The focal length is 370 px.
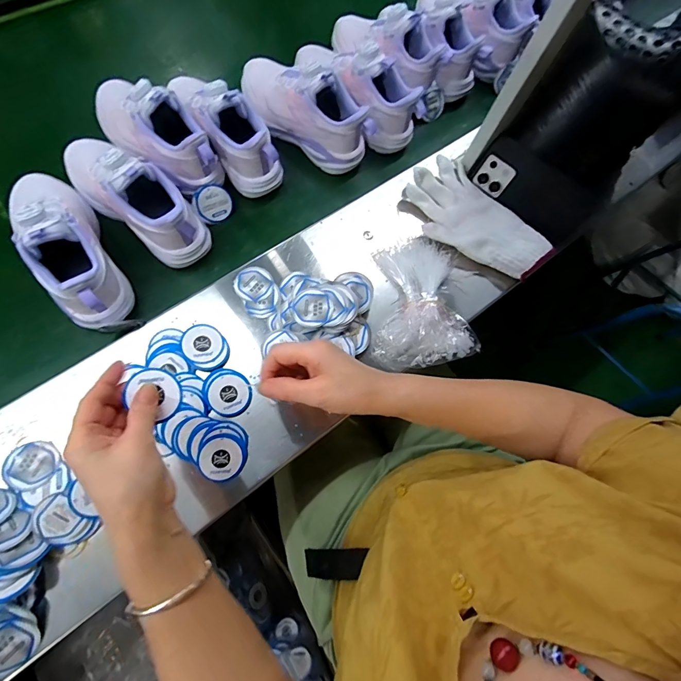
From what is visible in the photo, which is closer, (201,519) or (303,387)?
(303,387)

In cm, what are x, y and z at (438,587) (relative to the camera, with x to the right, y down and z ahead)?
(7.7, 19.3, 29.1)

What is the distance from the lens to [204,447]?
40.4 cm

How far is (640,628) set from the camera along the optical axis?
0.192m

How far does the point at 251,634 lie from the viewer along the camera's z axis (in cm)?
31.6

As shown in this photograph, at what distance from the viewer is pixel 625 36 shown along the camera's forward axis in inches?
16.32

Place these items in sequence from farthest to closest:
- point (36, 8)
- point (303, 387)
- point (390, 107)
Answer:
1. point (36, 8)
2. point (390, 107)
3. point (303, 387)

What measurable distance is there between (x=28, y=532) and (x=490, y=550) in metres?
0.423

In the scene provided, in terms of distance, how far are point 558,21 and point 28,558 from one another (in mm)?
733

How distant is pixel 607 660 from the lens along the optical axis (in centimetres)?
19.3

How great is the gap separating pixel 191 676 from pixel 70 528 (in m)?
0.194

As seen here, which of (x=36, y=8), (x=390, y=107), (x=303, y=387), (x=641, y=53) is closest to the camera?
(x=303, y=387)

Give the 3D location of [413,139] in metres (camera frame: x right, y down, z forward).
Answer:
(0.122, -0.334, 0.618)

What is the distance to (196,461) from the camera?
40.1 centimetres

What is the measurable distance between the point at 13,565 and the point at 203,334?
0.898 feet

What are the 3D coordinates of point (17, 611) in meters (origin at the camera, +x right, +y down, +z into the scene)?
(-0.295, 0.248, 0.340)

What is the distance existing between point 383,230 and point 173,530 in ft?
1.403

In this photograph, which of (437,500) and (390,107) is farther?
(390,107)

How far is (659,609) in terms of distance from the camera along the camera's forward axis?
0.193 meters

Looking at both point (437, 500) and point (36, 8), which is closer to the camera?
point (437, 500)

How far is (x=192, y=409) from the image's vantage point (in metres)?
0.415

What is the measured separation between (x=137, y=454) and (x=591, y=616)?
0.310 meters

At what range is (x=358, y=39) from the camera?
1.946 feet
